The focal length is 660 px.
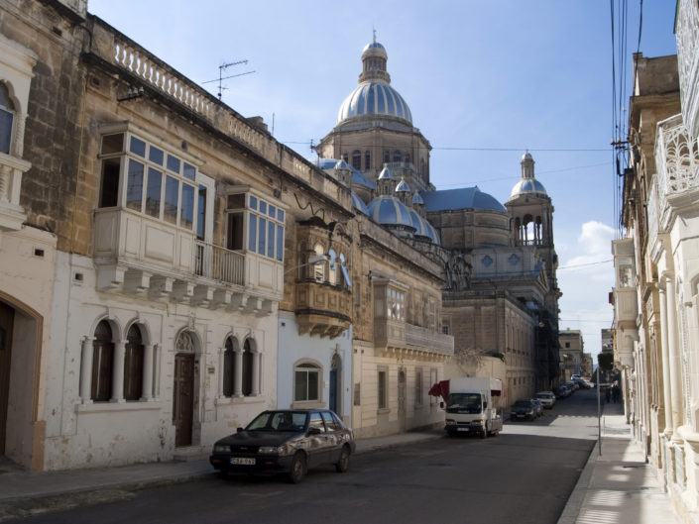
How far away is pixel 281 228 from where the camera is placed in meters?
19.0

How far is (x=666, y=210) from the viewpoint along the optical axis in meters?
7.96

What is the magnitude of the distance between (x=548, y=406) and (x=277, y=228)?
40011mm

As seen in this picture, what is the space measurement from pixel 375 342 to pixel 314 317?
7.32 m

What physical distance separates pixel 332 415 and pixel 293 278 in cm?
656

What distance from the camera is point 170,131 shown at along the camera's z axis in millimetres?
15242

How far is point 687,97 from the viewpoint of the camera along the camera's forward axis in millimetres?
6043

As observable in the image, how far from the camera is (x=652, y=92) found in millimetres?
13695

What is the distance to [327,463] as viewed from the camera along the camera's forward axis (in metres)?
13.9

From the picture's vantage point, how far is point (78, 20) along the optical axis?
12.7 meters

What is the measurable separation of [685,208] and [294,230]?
48.1 ft

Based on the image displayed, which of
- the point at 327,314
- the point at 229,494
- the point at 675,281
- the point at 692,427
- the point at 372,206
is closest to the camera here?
the point at 692,427

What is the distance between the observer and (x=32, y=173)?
37.9ft

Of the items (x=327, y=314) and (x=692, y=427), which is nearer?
(x=692, y=427)

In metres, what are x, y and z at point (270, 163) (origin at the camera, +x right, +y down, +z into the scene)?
(-2.31, -2.86, 19.19)

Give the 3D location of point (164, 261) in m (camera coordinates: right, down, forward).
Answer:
(-3.87, -0.02, 13.73)

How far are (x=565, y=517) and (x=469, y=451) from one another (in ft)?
39.8

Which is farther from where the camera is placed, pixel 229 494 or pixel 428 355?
pixel 428 355

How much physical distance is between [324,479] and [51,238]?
23.1 ft

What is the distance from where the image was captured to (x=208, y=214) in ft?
54.2

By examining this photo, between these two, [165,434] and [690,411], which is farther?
[165,434]

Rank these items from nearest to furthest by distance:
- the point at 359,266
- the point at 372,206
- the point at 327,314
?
the point at 327,314 → the point at 359,266 → the point at 372,206

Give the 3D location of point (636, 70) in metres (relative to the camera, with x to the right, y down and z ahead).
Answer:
(6.28, -4.19, 14.41)
